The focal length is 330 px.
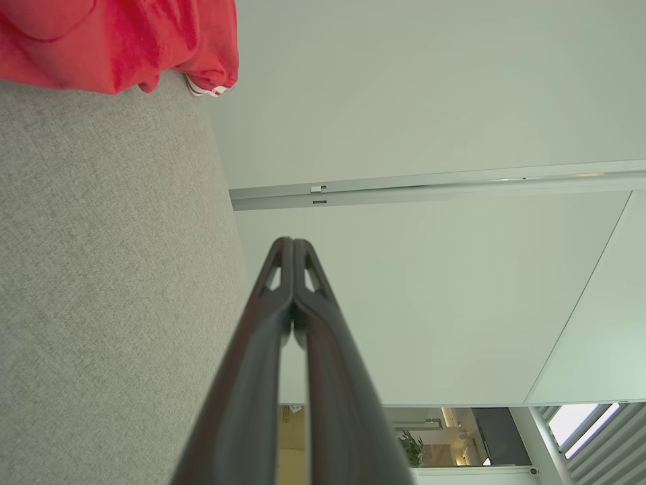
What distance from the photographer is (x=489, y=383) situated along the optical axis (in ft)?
3.853

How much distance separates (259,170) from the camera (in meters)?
0.703

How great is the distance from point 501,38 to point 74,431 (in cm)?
68.3

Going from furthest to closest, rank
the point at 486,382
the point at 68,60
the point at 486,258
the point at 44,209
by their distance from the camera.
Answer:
the point at 486,382
the point at 486,258
the point at 44,209
the point at 68,60

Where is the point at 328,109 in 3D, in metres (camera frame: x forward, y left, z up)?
(0.602, -0.009, 0.245)

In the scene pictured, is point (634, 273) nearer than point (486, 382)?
Yes

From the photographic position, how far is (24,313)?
0.122 meters

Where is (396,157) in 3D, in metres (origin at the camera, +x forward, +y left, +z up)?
(0.678, -0.147, 0.172)

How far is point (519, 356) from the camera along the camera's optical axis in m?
1.078

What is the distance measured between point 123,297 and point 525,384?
4.397 feet

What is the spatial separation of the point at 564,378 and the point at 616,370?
148 millimetres

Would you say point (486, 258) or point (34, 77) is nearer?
point (34, 77)

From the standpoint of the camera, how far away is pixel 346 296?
0.962 meters

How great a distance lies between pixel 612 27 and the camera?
504 millimetres

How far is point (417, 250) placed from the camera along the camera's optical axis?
85.5cm

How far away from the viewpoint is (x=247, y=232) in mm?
826

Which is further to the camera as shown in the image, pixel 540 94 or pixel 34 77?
pixel 540 94

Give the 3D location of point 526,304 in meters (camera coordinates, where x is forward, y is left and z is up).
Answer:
(0.948, -0.545, -0.166)

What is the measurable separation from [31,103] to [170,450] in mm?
244

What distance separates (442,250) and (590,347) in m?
0.599

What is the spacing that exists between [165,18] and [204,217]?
7.63 inches

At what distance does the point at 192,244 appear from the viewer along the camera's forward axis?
0.282m

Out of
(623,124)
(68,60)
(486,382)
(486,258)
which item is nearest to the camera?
(68,60)
